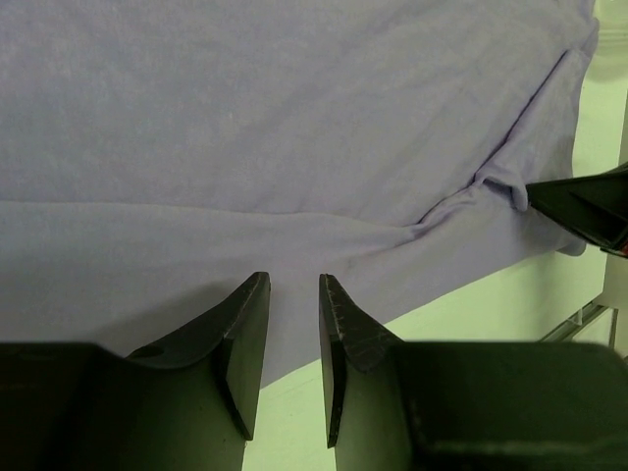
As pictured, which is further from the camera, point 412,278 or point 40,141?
point 412,278

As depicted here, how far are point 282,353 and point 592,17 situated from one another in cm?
50.2

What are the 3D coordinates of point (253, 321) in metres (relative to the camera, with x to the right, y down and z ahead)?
(-0.015, 0.024, 0.111)

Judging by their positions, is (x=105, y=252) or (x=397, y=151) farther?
(x=397, y=151)

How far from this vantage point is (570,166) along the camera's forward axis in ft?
1.453

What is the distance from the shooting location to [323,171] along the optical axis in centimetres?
21.0

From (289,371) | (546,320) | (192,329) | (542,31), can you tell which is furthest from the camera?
(546,320)

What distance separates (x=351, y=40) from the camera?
0.689 ft

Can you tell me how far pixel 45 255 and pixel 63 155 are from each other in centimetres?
3.5

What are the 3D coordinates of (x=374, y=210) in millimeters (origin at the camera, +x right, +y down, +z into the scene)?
(42, -18, 240)

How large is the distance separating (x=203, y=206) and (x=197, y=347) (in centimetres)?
10.0

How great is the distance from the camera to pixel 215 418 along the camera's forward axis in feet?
0.225

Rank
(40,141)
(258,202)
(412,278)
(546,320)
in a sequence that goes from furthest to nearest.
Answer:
(546,320) > (412,278) > (258,202) > (40,141)

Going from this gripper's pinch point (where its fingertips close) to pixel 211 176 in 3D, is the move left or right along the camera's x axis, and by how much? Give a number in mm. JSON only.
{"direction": "left", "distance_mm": 36}

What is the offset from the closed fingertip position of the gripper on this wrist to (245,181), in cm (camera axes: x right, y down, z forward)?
(-2.3, -4.4, 3.1)

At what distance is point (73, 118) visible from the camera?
0.437ft

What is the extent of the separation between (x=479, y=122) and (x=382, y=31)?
12.5 cm

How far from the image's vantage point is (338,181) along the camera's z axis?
0.217 meters

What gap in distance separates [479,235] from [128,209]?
10.87 inches

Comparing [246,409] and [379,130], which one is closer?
[246,409]

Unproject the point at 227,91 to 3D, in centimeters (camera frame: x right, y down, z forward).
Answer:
(-3.5, -6.5, 16.8)

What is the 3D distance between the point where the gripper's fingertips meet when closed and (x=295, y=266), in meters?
0.052

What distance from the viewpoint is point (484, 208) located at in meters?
0.320

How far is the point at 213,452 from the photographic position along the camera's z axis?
7.5cm

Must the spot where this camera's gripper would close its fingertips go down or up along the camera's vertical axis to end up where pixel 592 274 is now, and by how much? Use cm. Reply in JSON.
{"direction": "down", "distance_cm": 3.6}

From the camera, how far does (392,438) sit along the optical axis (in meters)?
0.037

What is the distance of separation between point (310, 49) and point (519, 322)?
370 millimetres
